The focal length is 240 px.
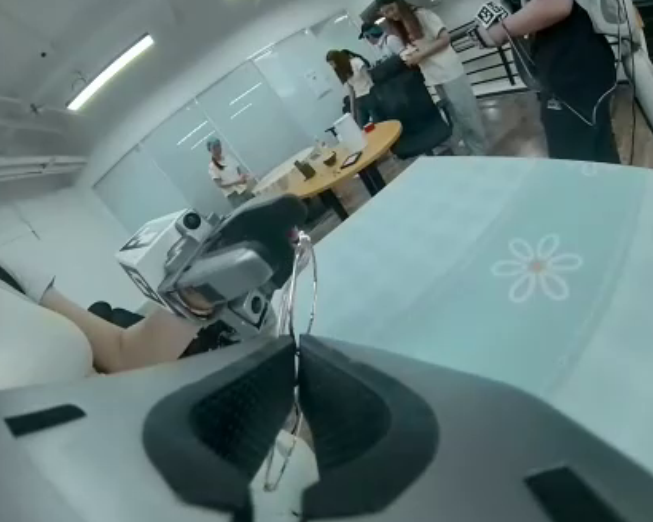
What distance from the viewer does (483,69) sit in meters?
2.414

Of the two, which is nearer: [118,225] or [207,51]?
[207,51]

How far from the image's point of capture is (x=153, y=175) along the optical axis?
2988 mm

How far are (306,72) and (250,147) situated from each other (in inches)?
59.70

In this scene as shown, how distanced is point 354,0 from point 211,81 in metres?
2.897

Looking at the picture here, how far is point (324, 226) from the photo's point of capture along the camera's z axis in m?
2.724

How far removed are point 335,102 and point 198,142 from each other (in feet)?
7.466

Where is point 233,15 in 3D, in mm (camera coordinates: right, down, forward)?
(-1335, -3708, 2331)

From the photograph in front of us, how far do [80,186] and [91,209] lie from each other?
0.492m

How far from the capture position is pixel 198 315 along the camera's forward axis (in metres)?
0.208

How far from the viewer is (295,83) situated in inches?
121.24

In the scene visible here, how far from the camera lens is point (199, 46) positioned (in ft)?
7.926

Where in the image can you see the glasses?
[301, 280]

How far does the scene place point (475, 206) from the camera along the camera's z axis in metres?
0.537

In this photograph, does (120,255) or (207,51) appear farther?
(207,51)

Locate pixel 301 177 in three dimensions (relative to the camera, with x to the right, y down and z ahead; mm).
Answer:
(-186, -647, 1781)

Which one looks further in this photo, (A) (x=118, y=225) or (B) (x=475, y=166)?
(A) (x=118, y=225)

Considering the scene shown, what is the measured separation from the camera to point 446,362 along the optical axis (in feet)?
1.170
